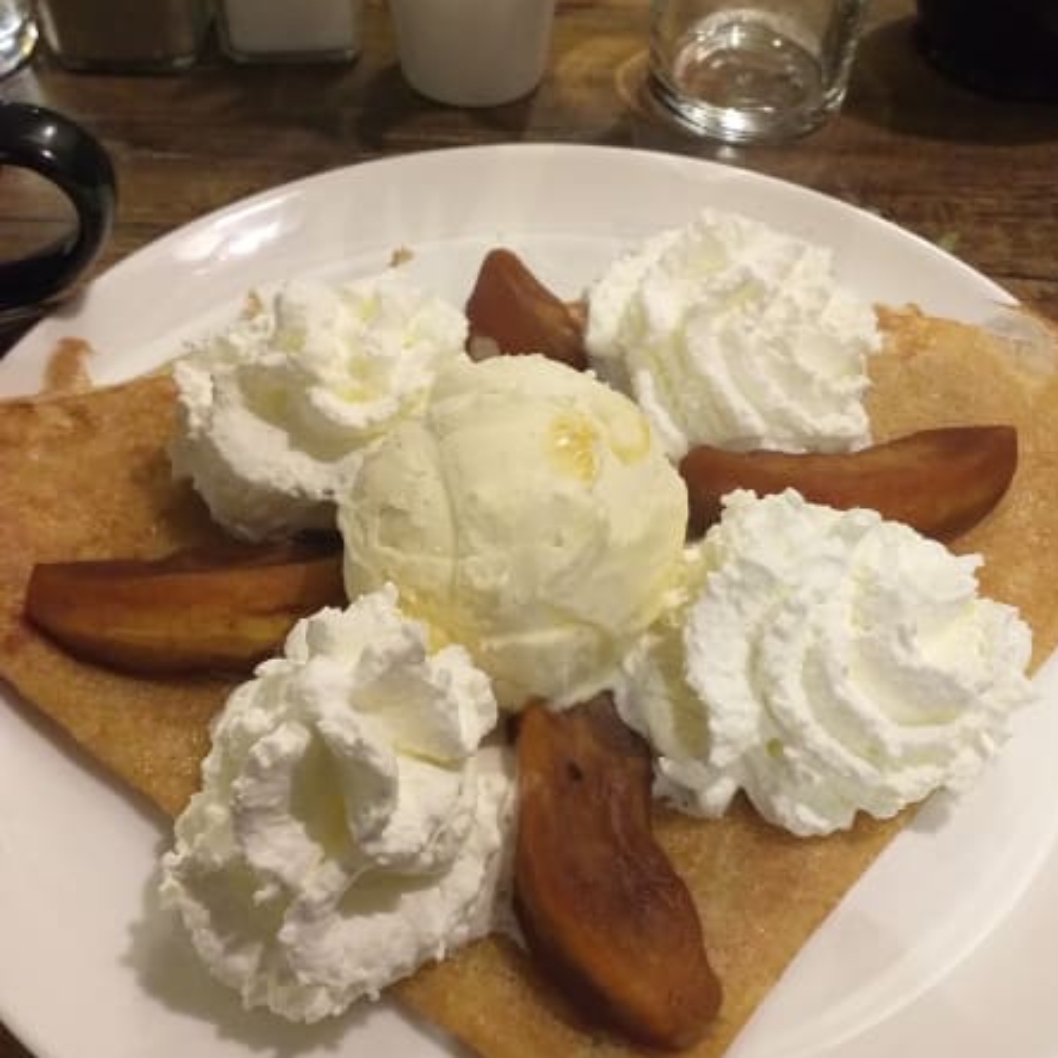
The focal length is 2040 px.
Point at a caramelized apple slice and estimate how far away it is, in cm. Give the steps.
Location: (605, 880)
Edge pixels: (540, 705), (662, 1047)
Size in the image = √((662 - 540)² + (1047 - 705)²) = 363 px
Actual size ≈ 6.3 cm
Depth = focal length · actual size / size in the image = 2040 · 6.3 / 363 = 35.4 cm
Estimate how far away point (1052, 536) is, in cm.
43.0
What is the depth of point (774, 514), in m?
0.38
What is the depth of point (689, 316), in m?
0.42
